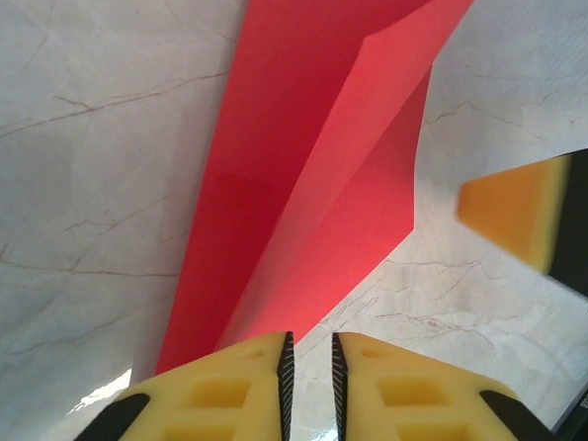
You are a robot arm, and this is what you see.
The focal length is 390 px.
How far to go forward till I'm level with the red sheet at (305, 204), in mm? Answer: 44 mm
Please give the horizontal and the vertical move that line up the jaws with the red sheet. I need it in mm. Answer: Left by 2 mm, then up by 18 mm
